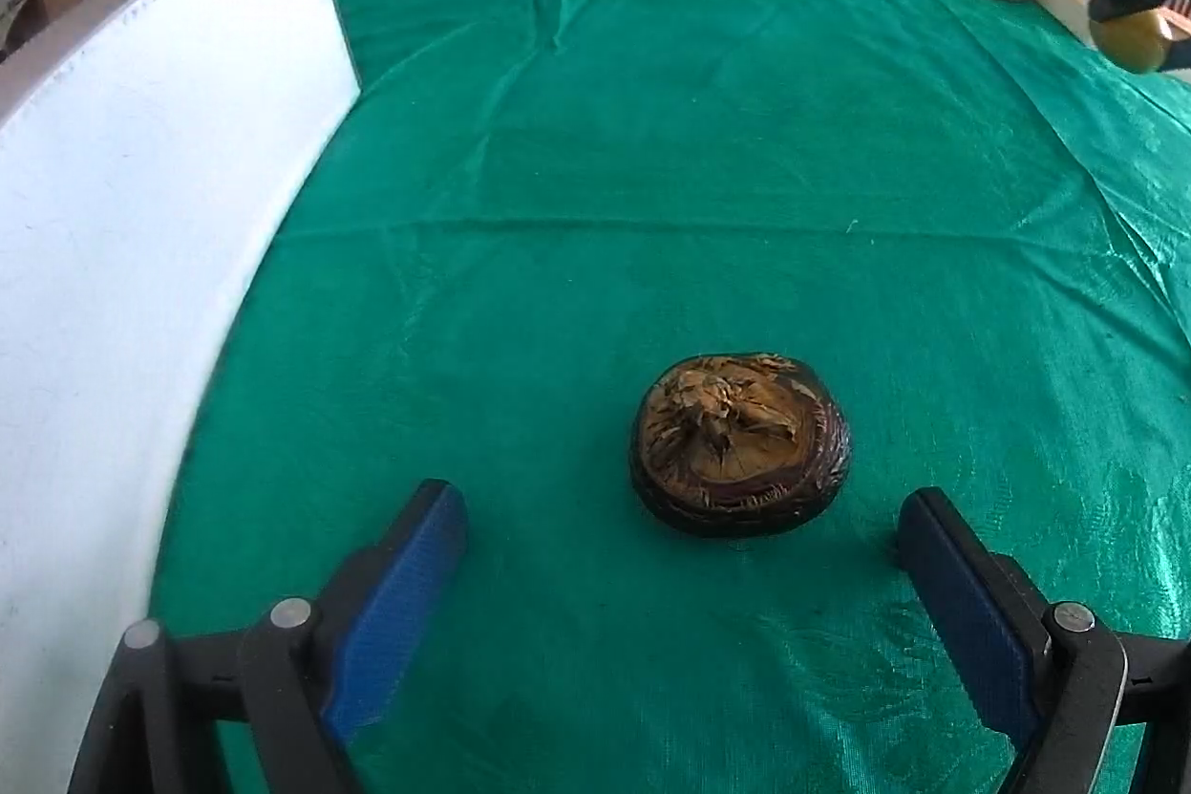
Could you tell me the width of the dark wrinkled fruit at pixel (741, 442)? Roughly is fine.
That'd be about 42 millimeters.
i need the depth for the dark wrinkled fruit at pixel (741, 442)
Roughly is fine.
That's 106 millimeters.
